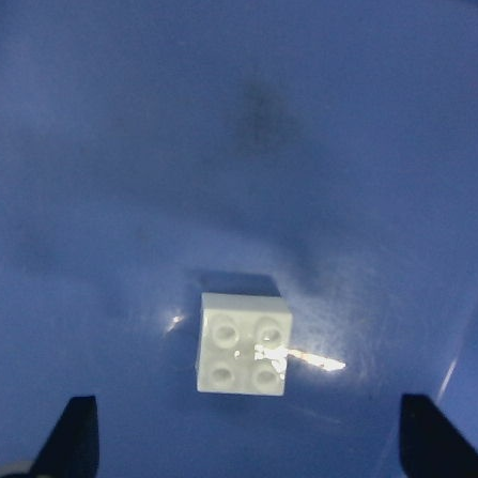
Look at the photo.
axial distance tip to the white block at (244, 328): 0.027 m
